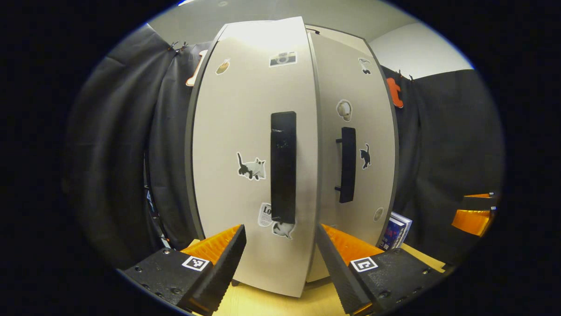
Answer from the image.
please estimate depth for the surface at (347, 241)
I need it in cm.
Answer: 9.6 cm
How much farther from the viewer is the surface at (194, 70) than the surface at (282, 49) (cm)?
Answer: 39.9 cm
Work out how far the surface at (179, 226) is from the camera's viewpoint. I need it in cm.
Answer: 54.3 cm
the surface at (178, 222) or the surface at (284, 102) nearer to camera
Answer: the surface at (284, 102)
